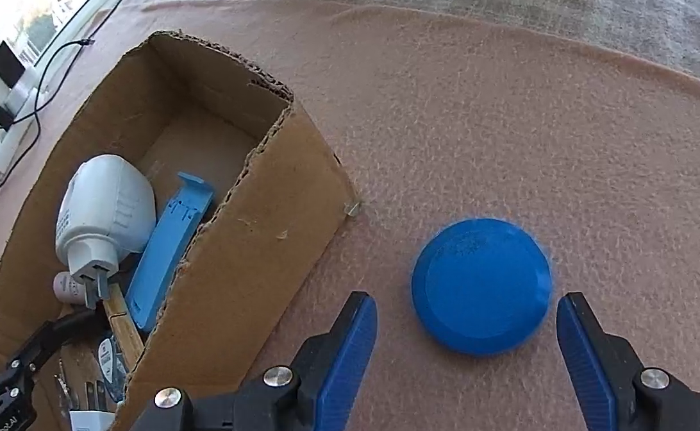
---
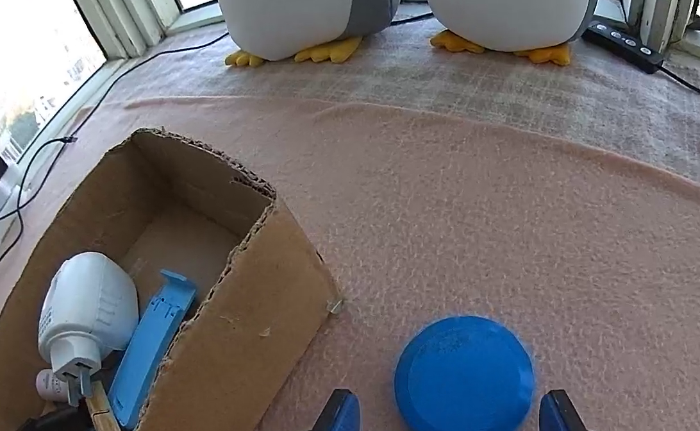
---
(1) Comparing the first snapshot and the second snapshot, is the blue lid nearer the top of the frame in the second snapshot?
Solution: No
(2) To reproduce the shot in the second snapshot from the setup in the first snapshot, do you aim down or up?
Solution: Up
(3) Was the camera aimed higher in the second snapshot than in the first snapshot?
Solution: Yes
